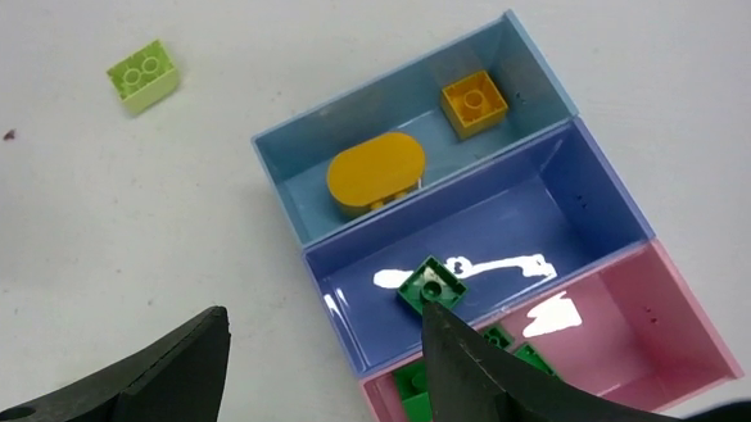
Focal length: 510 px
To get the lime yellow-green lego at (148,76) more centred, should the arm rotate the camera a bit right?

no

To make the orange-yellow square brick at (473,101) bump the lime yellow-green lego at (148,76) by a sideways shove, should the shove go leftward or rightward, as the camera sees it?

leftward

